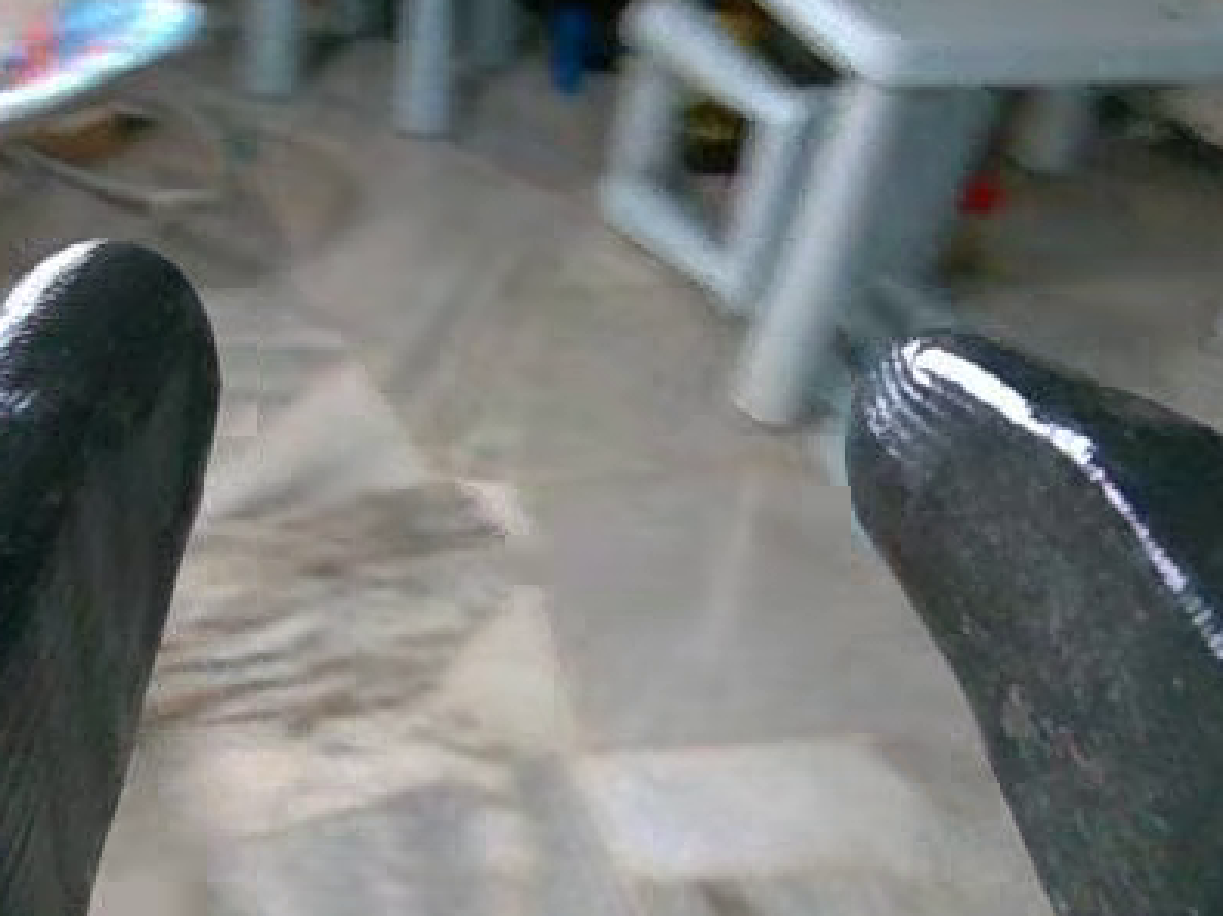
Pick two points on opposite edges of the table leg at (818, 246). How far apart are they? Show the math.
Actual span ≈ 7.5 cm
Edges: (788, 234), (860, 263)
Apparent span = √((860 - 788)² + (263 - 234)²) = 78 px
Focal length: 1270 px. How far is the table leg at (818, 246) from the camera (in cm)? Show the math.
Distance from the camera = focal length × actual span / apparent span = 1270 × 7.5 / 78 = 122.1 cm
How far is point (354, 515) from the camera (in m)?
1.193
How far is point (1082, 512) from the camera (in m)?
0.074
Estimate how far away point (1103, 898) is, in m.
0.071
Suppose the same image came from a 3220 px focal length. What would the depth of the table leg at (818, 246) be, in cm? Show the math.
Distance from the camera = focal length × actual span / apparent span = 3220 × 7.5 / 78 = 309.6 cm
